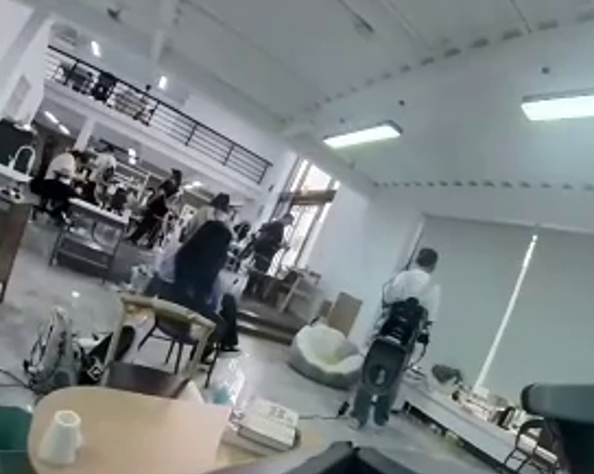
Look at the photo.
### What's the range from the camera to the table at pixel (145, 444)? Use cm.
about 73.5 cm

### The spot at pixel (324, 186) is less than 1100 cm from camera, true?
yes

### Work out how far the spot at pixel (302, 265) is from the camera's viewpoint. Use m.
about 5.938 m

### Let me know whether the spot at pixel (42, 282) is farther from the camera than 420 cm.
no

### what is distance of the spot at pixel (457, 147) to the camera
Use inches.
about 130.3 in

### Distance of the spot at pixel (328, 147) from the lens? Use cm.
about 500.5 cm

